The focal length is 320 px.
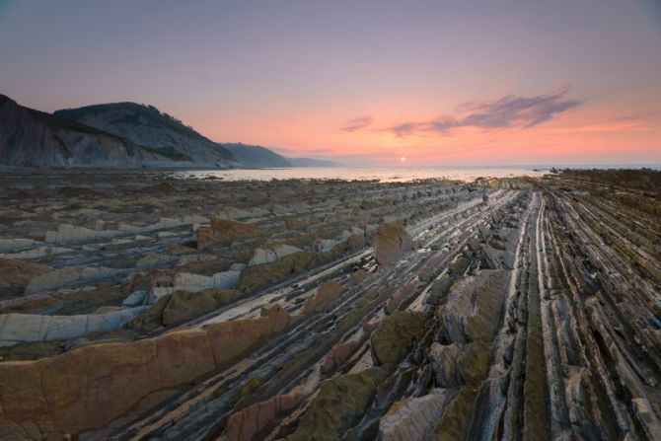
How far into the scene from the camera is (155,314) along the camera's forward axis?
8414 millimetres

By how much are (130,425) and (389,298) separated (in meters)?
6.97

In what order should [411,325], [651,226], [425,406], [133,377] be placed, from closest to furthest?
[425,406], [133,377], [411,325], [651,226]

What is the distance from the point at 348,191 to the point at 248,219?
27.2 metres

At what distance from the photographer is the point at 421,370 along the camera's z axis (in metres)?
5.85

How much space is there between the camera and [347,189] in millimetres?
52844

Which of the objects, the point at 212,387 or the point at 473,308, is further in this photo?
the point at 473,308

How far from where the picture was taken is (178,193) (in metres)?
39.7

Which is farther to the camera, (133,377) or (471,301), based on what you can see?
(471,301)

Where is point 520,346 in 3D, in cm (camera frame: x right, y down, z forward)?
(389, 258, 661)

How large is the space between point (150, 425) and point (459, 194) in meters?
45.2

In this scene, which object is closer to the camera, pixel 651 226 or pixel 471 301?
pixel 471 301

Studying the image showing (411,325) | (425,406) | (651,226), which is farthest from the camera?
(651,226)

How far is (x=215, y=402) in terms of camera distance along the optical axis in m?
5.54

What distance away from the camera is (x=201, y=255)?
1411 centimetres

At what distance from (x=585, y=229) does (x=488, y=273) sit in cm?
1365

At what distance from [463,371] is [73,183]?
58815mm

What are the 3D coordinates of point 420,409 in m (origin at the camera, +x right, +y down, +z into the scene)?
(1.26, 2.65, 4.52)

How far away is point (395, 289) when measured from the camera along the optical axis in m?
10.6

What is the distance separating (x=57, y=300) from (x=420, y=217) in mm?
21635

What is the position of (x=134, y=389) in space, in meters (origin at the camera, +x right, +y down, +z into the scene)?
(-3.40, 2.93, 5.61)

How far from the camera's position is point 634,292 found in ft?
30.8

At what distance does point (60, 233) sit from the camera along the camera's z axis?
1659 centimetres
